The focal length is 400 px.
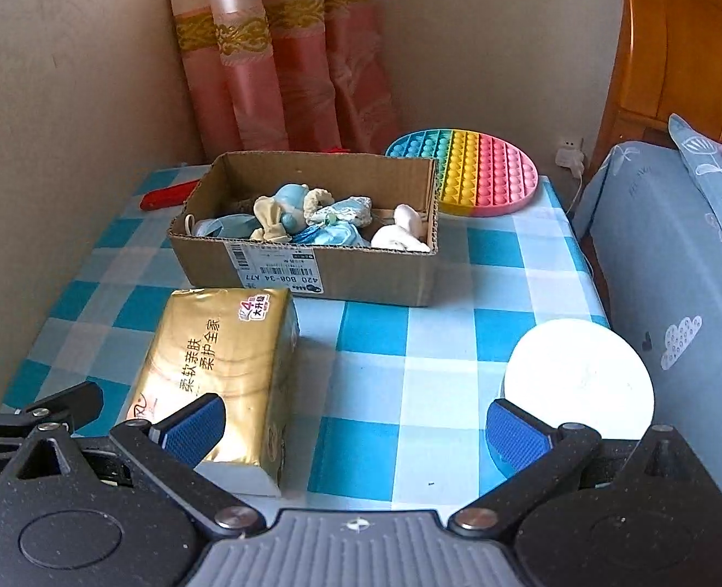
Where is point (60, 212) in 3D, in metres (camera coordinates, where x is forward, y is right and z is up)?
(0.366, -0.343, 0.096)

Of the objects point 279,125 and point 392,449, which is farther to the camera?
point 279,125

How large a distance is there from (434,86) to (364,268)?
0.934 m

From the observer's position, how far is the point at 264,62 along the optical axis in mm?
486

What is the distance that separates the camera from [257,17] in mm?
433

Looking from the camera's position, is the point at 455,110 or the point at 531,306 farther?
the point at 455,110

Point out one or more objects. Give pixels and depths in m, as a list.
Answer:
- cardboard box [311,269]: 0.324 m
- bed [699,286]: 0.518 m
- gold tissue pack [218,368]: 0.235 m
- white toilet roll [579,385]: 0.205 m
- rainbow pop-it mat [466,171]: 0.473 m

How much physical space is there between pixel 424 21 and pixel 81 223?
95.0 centimetres

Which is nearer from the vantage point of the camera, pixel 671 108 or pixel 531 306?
pixel 531 306

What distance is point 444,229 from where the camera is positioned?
416mm

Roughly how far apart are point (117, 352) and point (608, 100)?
1.191 meters

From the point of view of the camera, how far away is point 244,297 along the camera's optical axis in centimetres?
27.5

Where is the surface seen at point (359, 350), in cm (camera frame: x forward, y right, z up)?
(31.6, -0.1, -4.4)

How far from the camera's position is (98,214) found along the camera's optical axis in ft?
1.426

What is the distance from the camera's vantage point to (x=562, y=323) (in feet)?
0.774

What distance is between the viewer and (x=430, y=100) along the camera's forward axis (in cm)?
106.2

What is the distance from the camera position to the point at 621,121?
816 millimetres

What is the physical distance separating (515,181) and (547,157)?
32.96 inches
